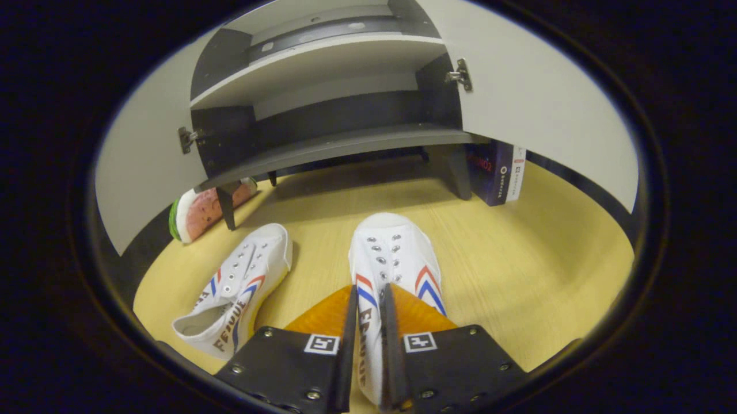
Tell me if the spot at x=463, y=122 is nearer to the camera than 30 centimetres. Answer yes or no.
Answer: Yes
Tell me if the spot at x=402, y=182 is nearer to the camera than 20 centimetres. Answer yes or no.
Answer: No
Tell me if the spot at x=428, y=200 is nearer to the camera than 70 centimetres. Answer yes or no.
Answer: Yes
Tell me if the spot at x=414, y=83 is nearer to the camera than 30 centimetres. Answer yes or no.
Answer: No
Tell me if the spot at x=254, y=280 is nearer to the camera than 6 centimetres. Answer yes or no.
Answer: No
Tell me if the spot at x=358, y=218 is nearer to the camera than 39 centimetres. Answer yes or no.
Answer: Yes
